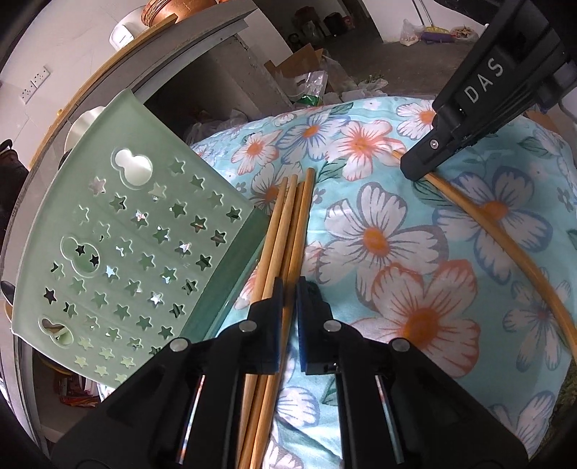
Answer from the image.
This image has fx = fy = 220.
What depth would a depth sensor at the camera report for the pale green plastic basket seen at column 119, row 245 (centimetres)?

~9.7 centimeters

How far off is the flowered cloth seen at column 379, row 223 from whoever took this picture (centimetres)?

~12.0 centimeters

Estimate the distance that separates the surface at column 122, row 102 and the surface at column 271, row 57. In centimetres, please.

~149.6 centimeters

